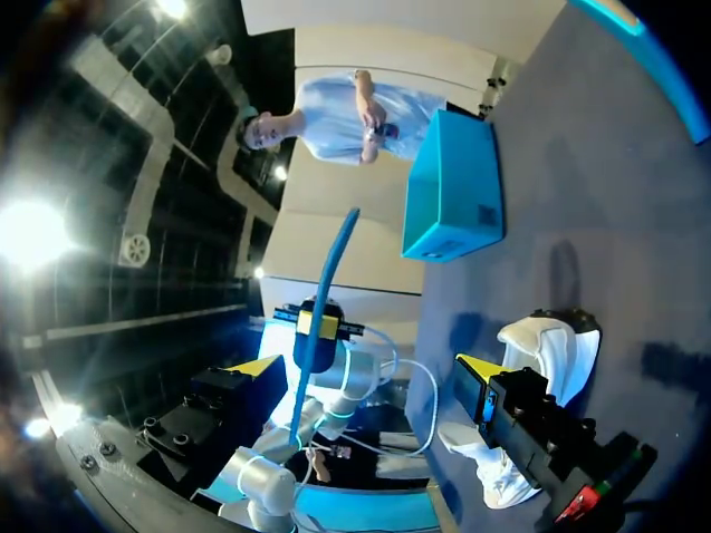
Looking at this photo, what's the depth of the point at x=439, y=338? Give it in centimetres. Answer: About 68 centimeters.
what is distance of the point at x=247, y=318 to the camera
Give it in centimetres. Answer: About 521 centimeters.
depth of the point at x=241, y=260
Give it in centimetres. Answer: About 480 centimeters.
